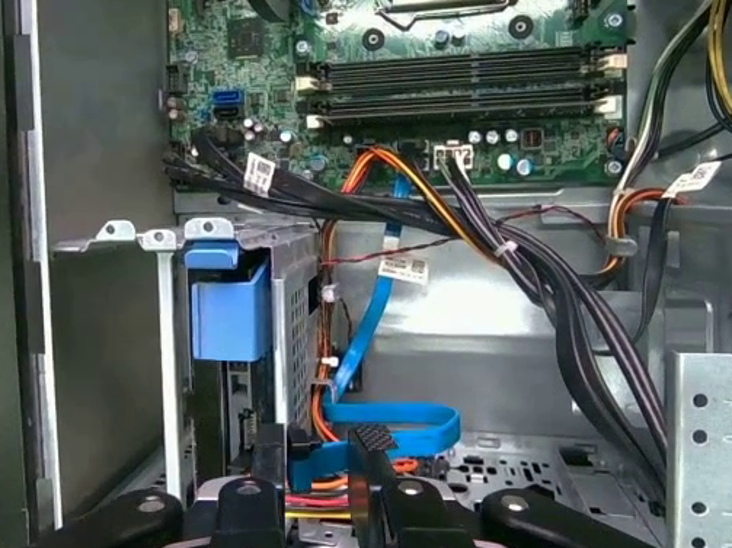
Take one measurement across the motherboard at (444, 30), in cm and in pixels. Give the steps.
Physical size ≈ 24.5 cm
Endpoints: (168, 30), (627, 30)
Size in pixels = 627 - 168 = 459 px
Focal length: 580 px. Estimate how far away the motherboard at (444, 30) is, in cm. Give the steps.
Distance = focal length * physical size / size in pixels = 580 * 24.5 / 459 = 31.0 cm
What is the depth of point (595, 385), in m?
0.201
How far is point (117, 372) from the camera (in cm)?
28.1
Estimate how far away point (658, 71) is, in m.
0.278
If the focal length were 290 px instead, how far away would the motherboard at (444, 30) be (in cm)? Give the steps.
Distance = focal length * physical size / size in pixels = 290 * 24.5 / 459 = 15.5 cm
